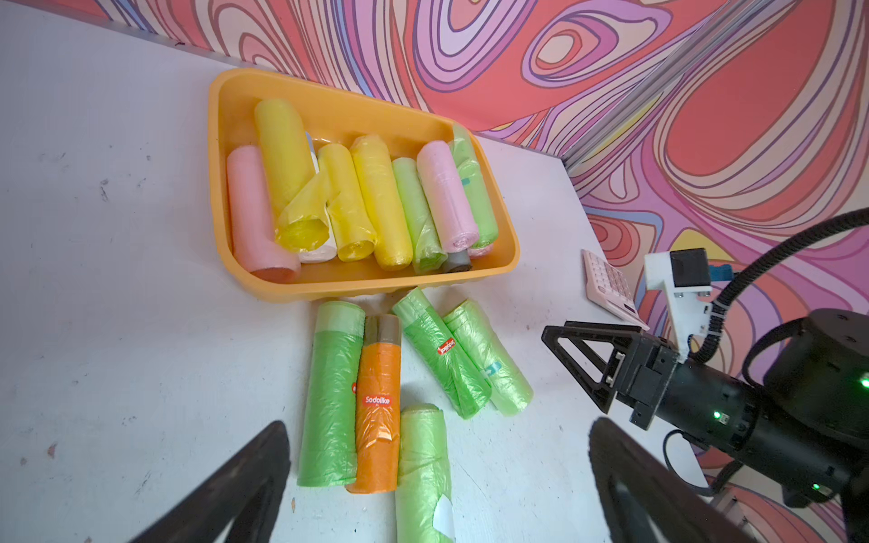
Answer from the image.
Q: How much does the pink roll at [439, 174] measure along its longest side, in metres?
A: 0.136 metres
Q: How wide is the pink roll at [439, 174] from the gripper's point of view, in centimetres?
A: 4.6 centimetres
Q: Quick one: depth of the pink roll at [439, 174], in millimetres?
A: 377 millimetres
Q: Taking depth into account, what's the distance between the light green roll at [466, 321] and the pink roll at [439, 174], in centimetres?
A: 17.2 centimetres
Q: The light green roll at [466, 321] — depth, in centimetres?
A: 36.4 centimetres
